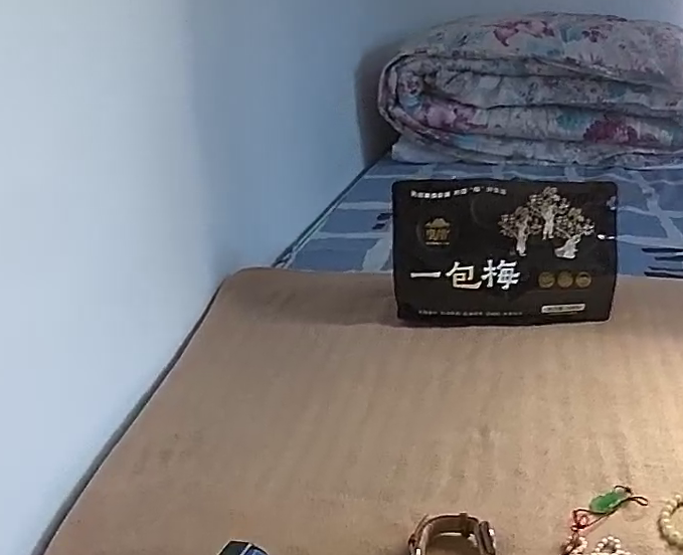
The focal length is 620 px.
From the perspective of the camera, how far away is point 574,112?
1217 millimetres

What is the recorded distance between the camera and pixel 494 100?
1247mm

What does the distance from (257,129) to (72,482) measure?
542mm

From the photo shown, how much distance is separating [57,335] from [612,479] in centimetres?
47.4

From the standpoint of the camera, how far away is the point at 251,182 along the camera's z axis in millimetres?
863

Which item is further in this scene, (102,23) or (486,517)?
(102,23)

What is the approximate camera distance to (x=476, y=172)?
4.056 ft

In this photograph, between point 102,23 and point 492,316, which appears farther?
point 492,316

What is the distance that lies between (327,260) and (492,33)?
65.0 centimetres

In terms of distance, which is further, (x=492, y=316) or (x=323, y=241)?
(x=323, y=241)

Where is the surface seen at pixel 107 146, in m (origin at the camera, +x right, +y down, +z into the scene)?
(-0.231, -0.129, 0.561)

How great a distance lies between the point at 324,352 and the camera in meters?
0.638

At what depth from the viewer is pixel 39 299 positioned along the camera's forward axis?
0.481 metres

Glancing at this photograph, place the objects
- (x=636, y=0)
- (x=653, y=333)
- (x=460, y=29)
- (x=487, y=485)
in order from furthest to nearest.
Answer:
(x=636, y=0)
(x=460, y=29)
(x=653, y=333)
(x=487, y=485)

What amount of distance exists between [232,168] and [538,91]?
2.375 feet

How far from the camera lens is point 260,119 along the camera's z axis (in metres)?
0.877

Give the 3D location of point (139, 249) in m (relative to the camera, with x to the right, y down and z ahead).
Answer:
(-0.212, -0.034, 0.620)

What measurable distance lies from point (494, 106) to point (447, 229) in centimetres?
72.6

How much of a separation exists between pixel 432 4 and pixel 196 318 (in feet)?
4.188

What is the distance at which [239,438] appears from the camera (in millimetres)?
526

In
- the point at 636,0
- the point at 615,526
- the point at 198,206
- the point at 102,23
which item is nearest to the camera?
the point at 615,526

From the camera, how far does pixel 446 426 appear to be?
0.503m

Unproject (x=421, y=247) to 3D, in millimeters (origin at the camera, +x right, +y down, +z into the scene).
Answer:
(82, -31, 637)
